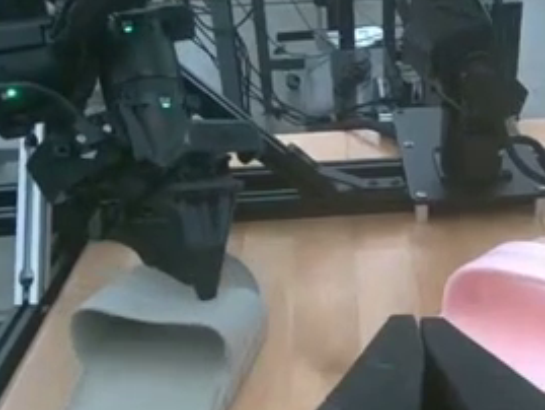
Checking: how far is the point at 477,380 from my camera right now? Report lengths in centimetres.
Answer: Approximately 7.7 centimetres.
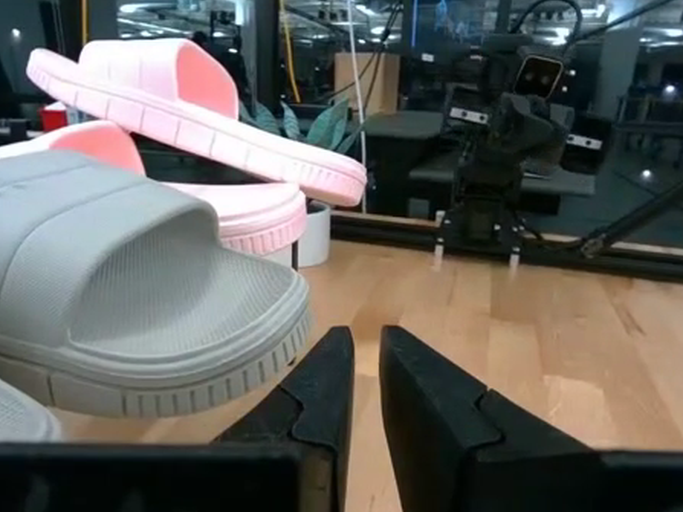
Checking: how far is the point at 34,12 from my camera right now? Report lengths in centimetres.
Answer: Approximately 316.5 centimetres.
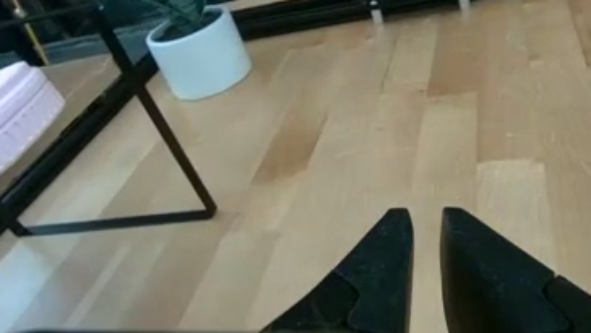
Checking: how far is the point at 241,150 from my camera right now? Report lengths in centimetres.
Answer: Approximately 52.5 centimetres.
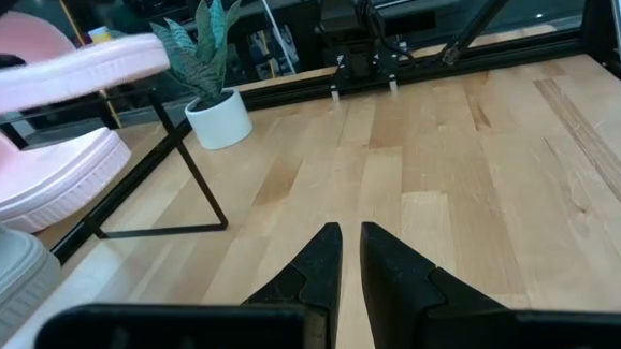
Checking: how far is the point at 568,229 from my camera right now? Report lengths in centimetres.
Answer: Approximately 29.2 centimetres.
